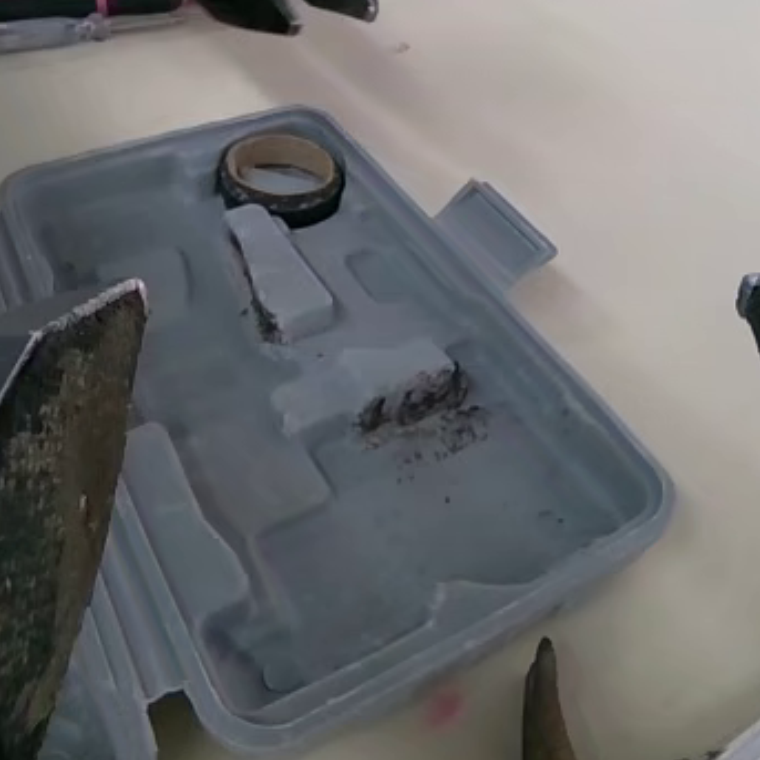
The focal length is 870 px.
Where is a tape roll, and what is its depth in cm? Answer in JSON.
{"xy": [289, 153], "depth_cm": 31.0}
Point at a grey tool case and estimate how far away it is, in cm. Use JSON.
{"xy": [329, 541], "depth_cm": 20.3}
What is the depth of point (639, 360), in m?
0.27
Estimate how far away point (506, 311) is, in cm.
25.4
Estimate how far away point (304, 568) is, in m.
0.20
